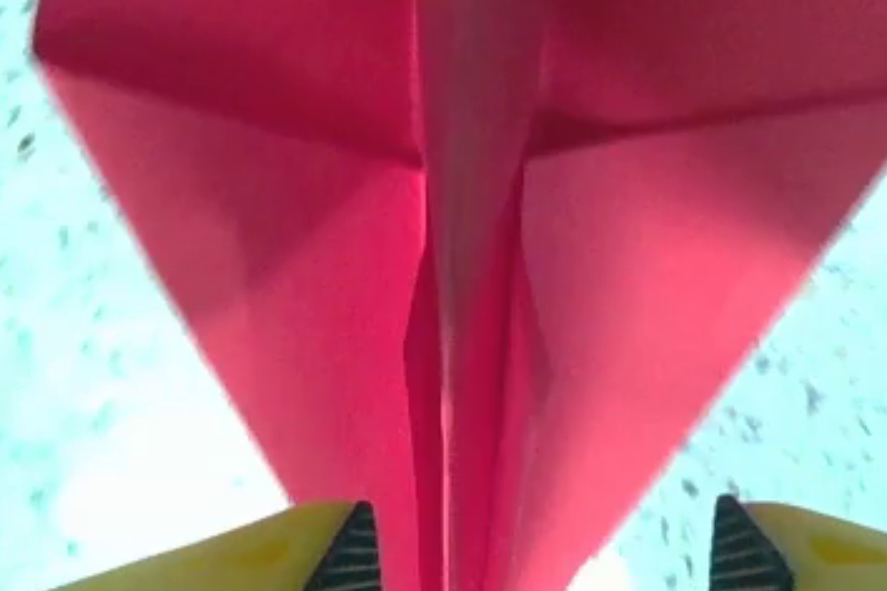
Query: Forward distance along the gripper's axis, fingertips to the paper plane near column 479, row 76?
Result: Estimated 44 millimeters.
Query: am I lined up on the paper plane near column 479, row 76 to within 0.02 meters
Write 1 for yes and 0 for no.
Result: 0
